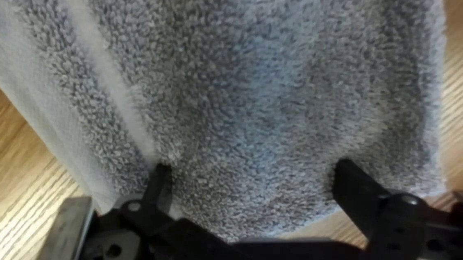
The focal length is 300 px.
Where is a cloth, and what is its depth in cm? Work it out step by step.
Pixel: (249, 86)
Edges: (23, 116), (440, 116)
Apparent size = 440 - 23 = 417 px
Physical size ~ 20.1 cm
Distance = focal length * physical size / apparent size = 300 * 20.1 / 417 = 14.5 cm
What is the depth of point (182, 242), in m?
0.086
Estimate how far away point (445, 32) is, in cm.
14.1
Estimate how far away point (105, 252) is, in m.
0.110
